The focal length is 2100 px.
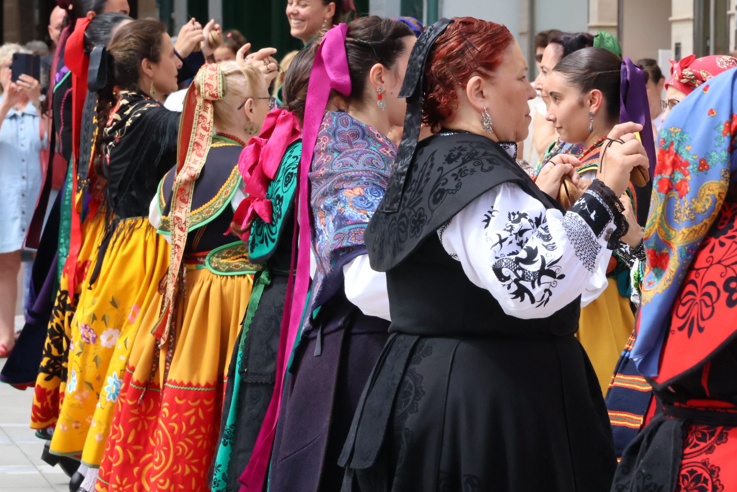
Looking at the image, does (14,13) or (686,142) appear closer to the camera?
(686,142)

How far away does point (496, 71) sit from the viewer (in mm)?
4716

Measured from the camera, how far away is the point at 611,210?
4.34 meters

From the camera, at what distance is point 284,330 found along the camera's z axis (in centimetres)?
664

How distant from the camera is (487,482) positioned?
443 centimetres

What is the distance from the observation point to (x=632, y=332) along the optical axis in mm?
6843

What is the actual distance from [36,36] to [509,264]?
1180 inches

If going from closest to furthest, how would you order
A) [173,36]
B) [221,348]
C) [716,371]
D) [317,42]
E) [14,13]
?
[716,371] → [317,42] → [221,348] → [173,36] → [14,13]

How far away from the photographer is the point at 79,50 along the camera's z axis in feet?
32.0

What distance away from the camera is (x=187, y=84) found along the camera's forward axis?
11470 millimetres

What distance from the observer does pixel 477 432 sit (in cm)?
445

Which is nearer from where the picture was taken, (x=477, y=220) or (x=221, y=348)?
(x=477, y=220)

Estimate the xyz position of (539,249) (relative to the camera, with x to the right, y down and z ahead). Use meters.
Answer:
(0.34, 0.01, 4.18)

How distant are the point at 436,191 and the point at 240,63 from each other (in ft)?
12.2

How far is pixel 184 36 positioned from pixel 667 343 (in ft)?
22.1

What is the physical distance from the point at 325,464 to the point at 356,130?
3.06ft

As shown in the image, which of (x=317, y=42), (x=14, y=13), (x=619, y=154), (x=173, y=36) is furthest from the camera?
(x=14, y=13)

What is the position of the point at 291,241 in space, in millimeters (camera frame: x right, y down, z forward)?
(-243, -13, 6652)

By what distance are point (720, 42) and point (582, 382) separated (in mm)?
8515

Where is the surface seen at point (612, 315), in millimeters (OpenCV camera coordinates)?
(795, 228, 6859)

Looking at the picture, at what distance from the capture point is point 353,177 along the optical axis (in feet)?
18.5

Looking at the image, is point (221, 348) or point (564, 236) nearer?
point (564, 236)

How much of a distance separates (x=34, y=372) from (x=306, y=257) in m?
4.92
